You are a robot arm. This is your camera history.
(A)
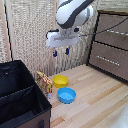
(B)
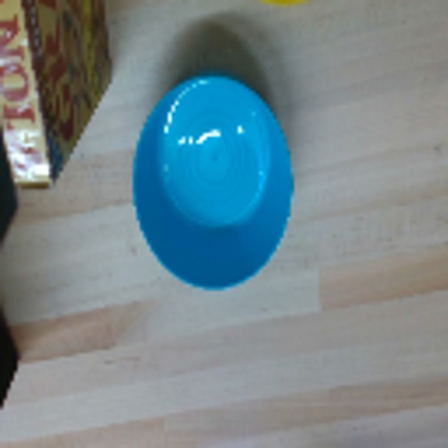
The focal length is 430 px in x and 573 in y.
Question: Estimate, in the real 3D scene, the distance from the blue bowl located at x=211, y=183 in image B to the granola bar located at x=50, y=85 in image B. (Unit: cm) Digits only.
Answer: 15.1

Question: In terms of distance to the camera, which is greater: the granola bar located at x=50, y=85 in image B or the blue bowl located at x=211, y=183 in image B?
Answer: blue bowl

